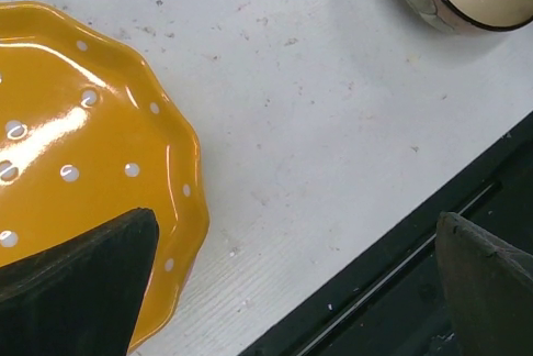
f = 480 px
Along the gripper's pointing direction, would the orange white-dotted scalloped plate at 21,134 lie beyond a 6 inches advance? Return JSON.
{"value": false}
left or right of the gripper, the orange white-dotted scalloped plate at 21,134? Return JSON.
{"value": "left"}
